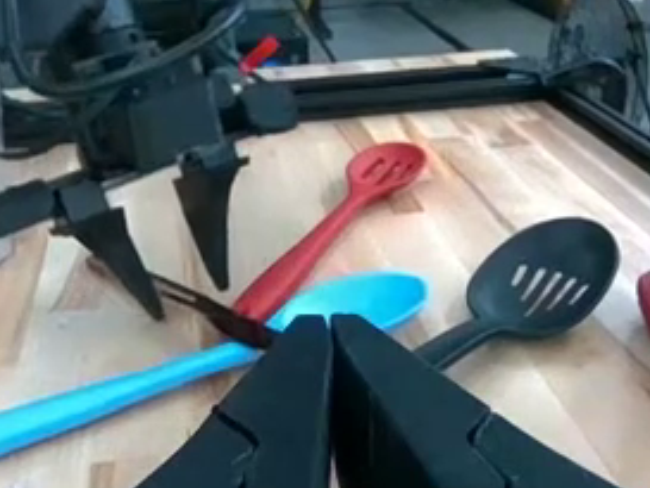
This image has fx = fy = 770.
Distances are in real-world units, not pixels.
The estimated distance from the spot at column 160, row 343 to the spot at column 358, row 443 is 34.5 cm.
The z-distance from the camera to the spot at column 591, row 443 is 35.4 cm.
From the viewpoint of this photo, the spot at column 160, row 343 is 41.9 cm away.
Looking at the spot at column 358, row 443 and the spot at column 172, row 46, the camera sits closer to the spot at column 358, row 443.
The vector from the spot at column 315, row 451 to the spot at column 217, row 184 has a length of 34.7 cm.
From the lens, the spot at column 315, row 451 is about 6.9 cm away.
